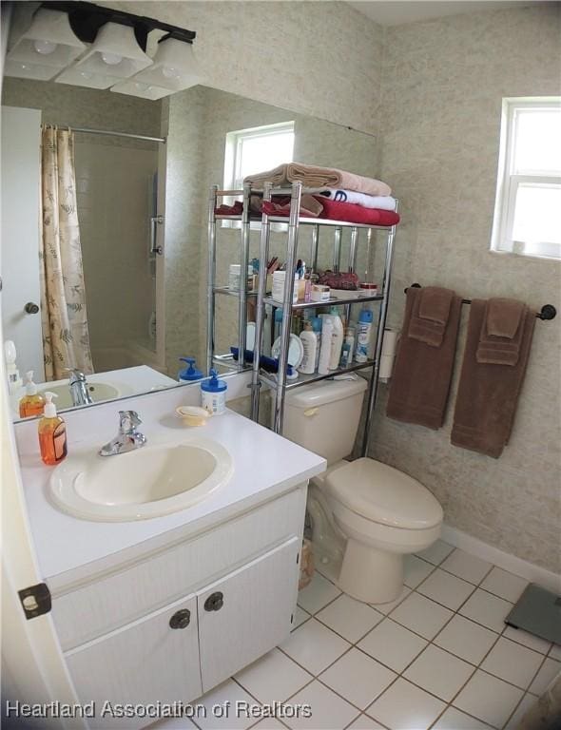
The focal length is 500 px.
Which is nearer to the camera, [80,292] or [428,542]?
[80,292]

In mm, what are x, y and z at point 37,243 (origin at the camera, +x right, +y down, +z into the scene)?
(-689, -344, 1430)

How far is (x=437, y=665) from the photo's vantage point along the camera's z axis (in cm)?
174

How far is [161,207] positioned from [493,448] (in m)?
1.59

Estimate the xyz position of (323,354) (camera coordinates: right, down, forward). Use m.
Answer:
(0.18, -0.04, 2.05)

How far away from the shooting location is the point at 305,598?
2.01 meters

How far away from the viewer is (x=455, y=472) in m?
2.31

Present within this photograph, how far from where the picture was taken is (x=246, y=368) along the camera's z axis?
2.01 meters

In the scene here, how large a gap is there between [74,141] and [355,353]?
1380mm

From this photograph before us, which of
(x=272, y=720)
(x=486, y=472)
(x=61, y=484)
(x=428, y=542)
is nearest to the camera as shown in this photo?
(x=61, y=484)

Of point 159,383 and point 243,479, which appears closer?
point 243,479

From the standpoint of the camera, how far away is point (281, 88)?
191 cm

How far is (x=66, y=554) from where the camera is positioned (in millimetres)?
1062

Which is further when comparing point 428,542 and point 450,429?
point 450,429

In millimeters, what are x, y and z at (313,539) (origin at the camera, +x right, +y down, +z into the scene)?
(146, 778, 2248)

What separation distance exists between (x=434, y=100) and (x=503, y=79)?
0.28m

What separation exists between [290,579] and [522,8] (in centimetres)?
217

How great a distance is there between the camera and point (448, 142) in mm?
2105

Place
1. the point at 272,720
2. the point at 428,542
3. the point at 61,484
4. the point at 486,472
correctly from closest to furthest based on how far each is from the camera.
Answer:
the point at 61,484 → the point at 272,720 → the point at 428,542 → the point at 486,472

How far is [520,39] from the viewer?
1.86 m

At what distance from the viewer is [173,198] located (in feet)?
5.51

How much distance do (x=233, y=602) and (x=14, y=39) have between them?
1.56 m

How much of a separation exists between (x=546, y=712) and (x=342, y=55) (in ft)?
7.55
